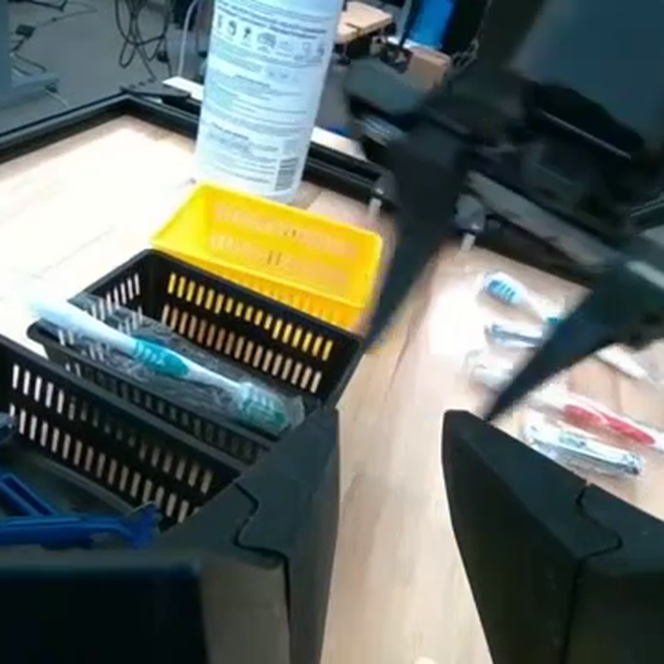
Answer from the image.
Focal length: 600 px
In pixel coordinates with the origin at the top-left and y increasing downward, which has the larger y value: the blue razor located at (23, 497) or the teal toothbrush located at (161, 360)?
The blue razor.
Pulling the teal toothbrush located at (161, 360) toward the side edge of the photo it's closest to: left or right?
Left.
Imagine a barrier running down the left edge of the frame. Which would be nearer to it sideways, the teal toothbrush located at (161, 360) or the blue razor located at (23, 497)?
The blue razor.
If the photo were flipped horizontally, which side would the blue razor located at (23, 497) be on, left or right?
Right.
